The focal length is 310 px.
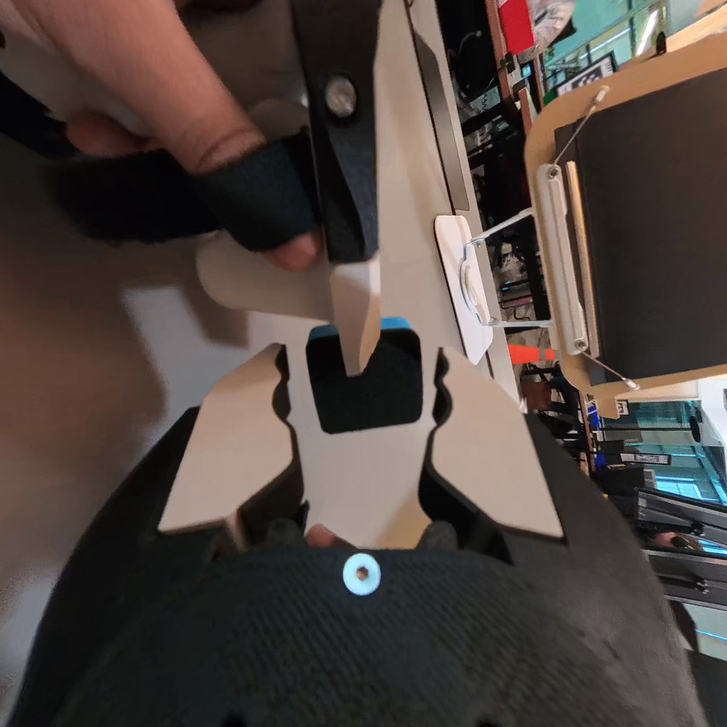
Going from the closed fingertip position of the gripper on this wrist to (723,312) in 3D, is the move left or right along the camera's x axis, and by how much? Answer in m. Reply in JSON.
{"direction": "right", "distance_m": 0.387}

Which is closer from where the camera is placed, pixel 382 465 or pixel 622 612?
pixel 622 612

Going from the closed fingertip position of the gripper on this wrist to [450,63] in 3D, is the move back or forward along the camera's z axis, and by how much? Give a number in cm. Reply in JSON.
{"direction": "forward", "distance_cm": 129.0}

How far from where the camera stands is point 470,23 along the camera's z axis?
133.6 centimetres

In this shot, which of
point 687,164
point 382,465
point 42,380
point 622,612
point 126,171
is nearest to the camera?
point 622,612

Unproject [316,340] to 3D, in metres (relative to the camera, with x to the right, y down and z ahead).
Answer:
(-0.020, -0.010, 0.129)

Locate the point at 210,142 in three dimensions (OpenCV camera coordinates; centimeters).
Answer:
(-3.4, -4.9, 6.8)

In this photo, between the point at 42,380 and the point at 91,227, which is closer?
the point at 91,227

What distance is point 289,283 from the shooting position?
3.98 inches

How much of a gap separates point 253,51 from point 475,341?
0.461m

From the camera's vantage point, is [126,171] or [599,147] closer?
[126,171]

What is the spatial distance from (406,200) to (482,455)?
0.356 metres

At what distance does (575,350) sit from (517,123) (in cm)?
171.0

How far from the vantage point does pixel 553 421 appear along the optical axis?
451.3cm

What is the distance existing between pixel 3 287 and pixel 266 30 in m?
0.116

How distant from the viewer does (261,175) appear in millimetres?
74

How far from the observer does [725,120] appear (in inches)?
11.59

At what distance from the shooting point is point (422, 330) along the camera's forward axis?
35.0cm

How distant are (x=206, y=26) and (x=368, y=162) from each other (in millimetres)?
61

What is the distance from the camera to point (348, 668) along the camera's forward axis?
41 millimetres

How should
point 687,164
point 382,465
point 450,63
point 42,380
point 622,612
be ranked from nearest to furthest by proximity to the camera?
point 622,612 → point 42,380 → point 382,465 → point 687,164 → point 450,63

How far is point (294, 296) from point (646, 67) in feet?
1.456

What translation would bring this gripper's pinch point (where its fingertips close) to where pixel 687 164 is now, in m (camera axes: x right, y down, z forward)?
(0.325, -0.192, 0.160)

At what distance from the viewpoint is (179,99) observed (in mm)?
64

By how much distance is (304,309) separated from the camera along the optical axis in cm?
10.6

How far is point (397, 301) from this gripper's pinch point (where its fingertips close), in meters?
0.181

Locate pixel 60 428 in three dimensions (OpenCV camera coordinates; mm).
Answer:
(-108, 23, 108)
